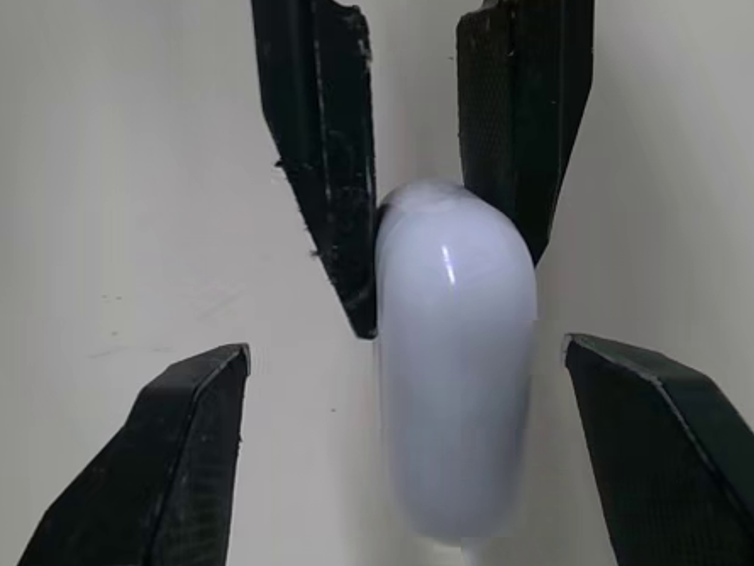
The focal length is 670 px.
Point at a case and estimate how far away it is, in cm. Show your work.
Pixel: (456, 380)
Edges: (378, 362), (532, 362)
Apparent size = 532 - 378 = 154 px
Physical size ~ 2.1 cm
Depth = focal length * physical size / apparent size = 670 * 2.1 / 154 = 9.1 cm
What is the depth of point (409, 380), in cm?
8.8
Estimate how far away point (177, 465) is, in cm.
6.8
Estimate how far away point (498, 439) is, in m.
0.09
